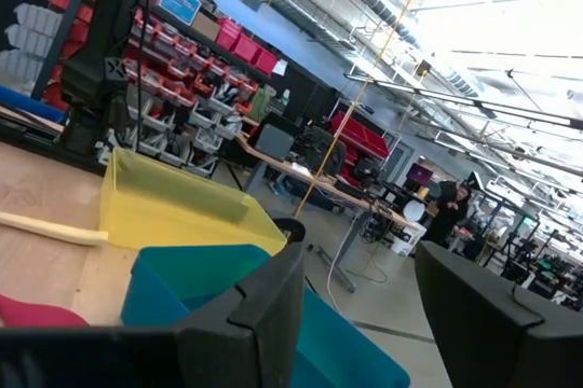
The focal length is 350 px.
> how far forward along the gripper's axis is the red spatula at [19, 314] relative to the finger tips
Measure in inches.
4.9in
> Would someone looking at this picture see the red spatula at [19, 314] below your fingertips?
yes
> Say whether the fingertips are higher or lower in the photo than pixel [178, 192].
lower
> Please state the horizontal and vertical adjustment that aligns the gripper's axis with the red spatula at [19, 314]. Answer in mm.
249mm to the left / 126mm down
